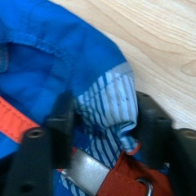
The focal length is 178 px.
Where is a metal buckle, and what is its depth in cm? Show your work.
Position in the image: (87, 171)
Edge pixels: (77, 185), (94, 159)
Span in the image = sqrt((94 - 77)^2 + (185 - 159)^2) = 31 px
Actual span: about 1.4 cm
Depth = focal length * actual span / span in the image = 178 * 1.4 / 31 = 8.0 cm
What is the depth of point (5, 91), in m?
0.106
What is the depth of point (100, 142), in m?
0.091
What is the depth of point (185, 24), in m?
0.133
